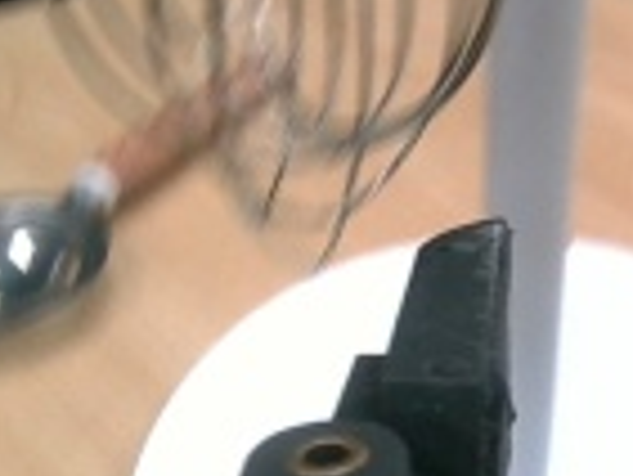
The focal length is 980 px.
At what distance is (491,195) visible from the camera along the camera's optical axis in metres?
0.20

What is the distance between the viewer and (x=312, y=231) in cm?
37.8

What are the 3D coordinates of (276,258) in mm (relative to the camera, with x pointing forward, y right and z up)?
(368, -13, -8)

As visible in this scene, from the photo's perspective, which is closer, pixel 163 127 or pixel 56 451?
pixel 56 451

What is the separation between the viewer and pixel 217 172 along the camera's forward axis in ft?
1.36

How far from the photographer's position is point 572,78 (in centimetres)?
18.0

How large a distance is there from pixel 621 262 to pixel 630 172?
75 millimetres

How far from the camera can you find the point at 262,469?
0.242ft

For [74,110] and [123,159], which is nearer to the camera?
[123,159]

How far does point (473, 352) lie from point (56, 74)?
441mm

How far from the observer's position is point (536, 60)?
17.6cm

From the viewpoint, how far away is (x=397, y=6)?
1.695 ft

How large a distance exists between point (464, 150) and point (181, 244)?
0.12 m

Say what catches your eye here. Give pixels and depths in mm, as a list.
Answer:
- pole [545,74]: 177 mm

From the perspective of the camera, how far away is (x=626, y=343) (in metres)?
0.29

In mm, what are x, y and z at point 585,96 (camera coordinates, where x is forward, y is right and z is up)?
(433, 122, 65)

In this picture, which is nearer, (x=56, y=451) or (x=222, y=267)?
(x=56, y=451)

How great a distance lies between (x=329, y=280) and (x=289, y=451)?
0.26 metres
